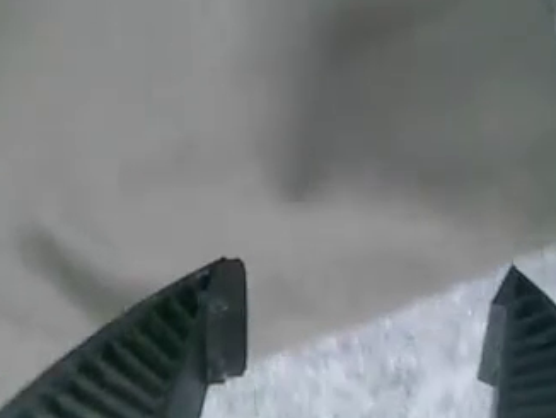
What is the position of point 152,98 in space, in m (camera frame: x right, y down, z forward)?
(-0.027, -0.024, 0.165)

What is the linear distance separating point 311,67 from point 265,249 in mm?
45

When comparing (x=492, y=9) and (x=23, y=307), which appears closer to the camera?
(x=492, y=9)

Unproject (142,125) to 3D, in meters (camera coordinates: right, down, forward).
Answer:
(-0.030, -0.018, 0.169)

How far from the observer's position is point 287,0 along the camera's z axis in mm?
153

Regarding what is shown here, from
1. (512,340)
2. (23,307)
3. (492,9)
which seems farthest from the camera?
(23,307)

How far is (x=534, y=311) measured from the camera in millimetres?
114

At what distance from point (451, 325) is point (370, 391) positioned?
1.10 inches

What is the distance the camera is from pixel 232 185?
173mm

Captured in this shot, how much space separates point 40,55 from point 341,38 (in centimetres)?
6.4

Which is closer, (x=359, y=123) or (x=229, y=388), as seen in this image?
(x=359, y=123)

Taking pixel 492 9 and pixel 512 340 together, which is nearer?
pixel 512 340

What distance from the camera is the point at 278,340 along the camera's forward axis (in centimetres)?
19.4

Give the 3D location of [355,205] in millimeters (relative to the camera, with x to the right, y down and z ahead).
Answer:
(17, -1, 171)

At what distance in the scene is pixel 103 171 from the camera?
0.575 feet

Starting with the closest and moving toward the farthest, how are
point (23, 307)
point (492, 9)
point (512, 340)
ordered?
point (512, 340) < point (492, 9) < point (23, 307)

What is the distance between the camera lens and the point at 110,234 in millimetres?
183

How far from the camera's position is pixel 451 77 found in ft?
0.516

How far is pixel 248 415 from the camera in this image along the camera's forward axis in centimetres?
20.5

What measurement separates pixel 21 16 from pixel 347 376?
0.379ft

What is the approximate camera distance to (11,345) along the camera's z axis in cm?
19.7

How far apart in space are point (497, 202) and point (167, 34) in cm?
8.0

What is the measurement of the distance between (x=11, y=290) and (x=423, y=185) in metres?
0.102
